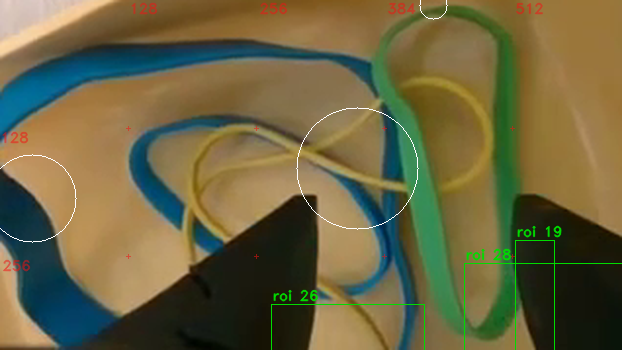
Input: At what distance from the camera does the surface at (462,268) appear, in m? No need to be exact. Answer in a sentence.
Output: Seen from the camera, the surface at (462,268) lies at a depth of 0.15 metres.
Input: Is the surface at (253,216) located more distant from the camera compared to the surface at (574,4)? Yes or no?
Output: Yes.
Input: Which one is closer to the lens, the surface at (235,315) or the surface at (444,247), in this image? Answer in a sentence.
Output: Measured from the camera, the closer of the surface at (235,315) and the surface at (444,247) is the surface at (235,315).
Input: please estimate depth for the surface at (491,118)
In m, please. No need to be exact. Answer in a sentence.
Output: The surface at (491,118) has a depth from the camera of 0.14 metres.
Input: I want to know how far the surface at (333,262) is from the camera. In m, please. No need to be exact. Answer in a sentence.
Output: The distance between the camera and the surface at (333,262) comes out to 0.16 metres.
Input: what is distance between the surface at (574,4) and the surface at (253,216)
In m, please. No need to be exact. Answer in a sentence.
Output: Measured point to point, the surface at (574,4) and the surface at (253,216) are 0.09 metres apart.
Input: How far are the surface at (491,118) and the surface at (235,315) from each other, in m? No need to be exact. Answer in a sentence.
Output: Between the surface at (491,118) and the surface at (235,315), the distance is 0.09 metres.
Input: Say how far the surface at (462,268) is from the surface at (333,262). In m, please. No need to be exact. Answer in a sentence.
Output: The real-world distance between the surface at (462,268) and the surface at (333,262) is approximately 0.03 metres.
